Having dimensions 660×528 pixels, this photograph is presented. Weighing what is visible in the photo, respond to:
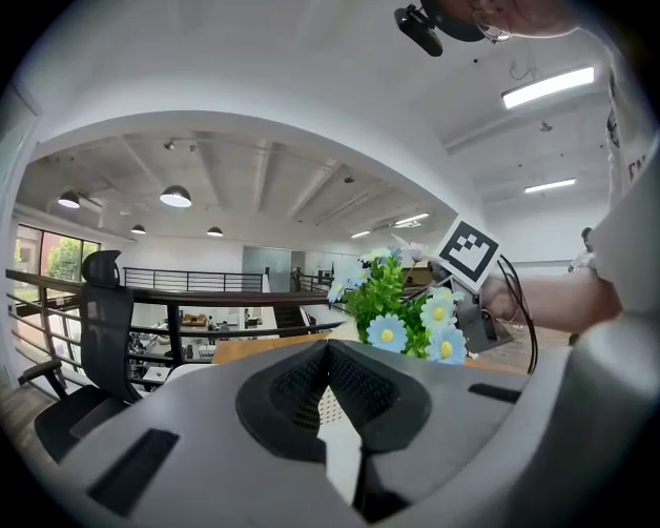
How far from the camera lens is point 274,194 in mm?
4941

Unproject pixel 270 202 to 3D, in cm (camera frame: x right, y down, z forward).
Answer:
(-220.3, -229.8, 547.3)

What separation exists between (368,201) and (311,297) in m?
4.69

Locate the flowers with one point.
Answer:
[407,307]

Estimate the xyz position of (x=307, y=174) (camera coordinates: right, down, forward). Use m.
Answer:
(-0.610, -2.464, 3.973)

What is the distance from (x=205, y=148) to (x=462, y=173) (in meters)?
5.69

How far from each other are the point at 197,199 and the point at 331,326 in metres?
6.29

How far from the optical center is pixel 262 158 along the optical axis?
3.13 metres

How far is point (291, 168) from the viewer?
12.213 ft

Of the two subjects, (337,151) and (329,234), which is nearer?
(337,151)

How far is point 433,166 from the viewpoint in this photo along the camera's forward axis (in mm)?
1911

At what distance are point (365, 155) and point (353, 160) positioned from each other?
119 millimetres

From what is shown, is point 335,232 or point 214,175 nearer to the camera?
point 214,175

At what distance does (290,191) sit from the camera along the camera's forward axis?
4.87 m

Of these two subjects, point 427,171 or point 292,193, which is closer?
point 427,171

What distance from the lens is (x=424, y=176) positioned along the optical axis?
1.69m

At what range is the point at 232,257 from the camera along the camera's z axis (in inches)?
225.99

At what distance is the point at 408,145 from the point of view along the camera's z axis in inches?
64.24
